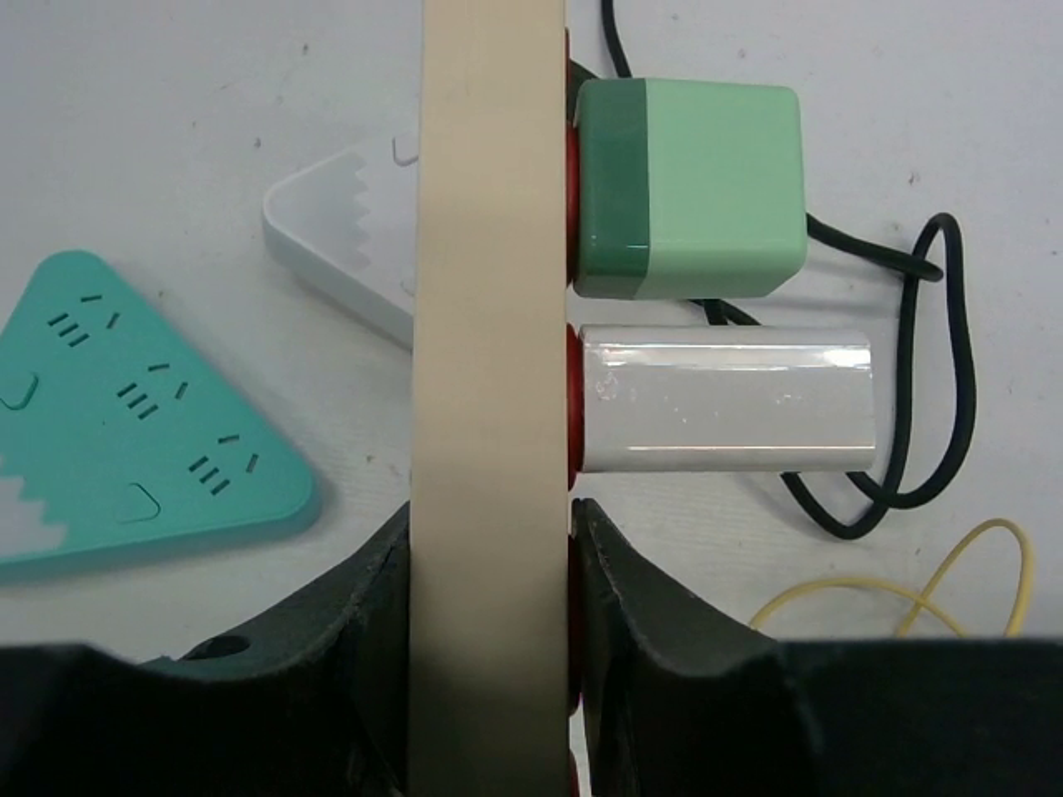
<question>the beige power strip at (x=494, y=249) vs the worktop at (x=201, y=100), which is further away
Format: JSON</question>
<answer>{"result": "worktop"}</answer>
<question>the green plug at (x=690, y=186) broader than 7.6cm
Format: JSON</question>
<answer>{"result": false}</answer>
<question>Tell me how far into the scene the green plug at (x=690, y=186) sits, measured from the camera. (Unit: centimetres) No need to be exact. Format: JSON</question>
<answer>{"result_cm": 13}</answer>
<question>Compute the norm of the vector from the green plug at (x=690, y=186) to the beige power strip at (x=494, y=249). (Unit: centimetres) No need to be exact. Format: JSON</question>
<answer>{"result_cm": 4}</answer>
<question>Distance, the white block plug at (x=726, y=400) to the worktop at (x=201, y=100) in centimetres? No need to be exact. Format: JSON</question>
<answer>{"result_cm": 33}</answer>
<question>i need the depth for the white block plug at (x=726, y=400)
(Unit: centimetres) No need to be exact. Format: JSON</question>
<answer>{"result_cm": 12}</answer>
